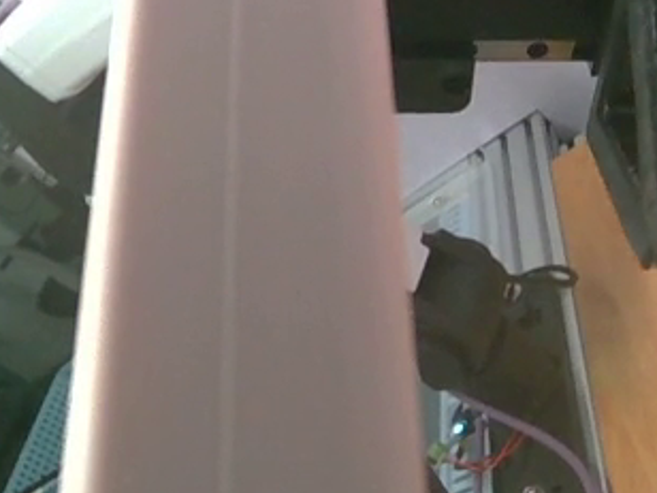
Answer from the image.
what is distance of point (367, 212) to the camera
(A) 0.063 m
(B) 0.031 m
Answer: A
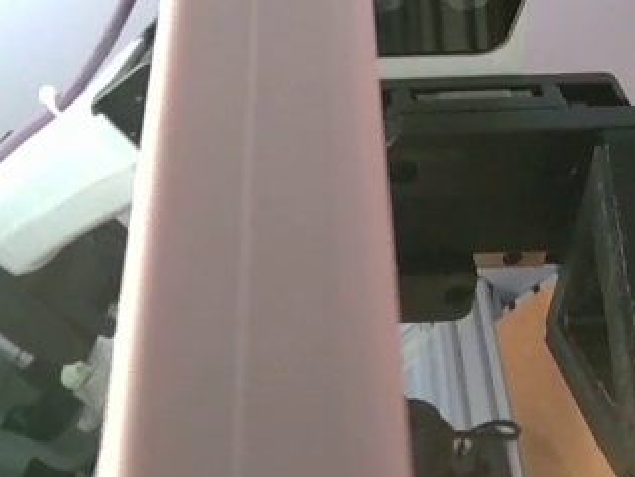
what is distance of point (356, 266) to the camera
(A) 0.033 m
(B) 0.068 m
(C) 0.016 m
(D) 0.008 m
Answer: B
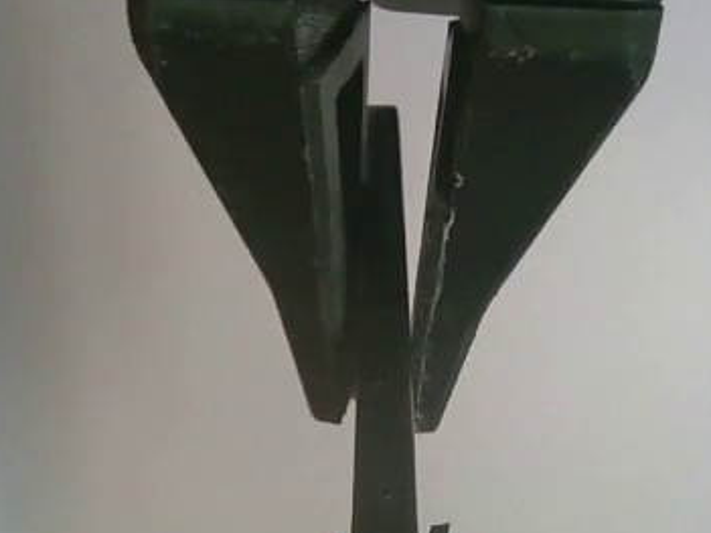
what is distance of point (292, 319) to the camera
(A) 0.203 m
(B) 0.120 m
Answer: B
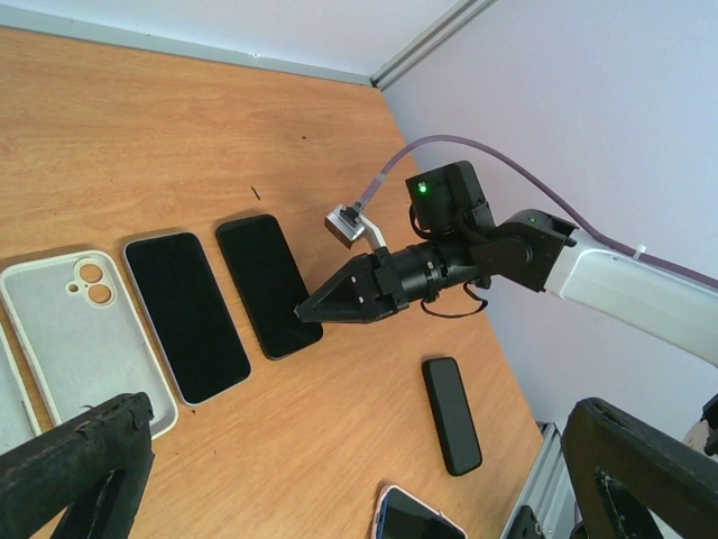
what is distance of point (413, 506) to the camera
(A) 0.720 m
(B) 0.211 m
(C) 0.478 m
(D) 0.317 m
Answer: C
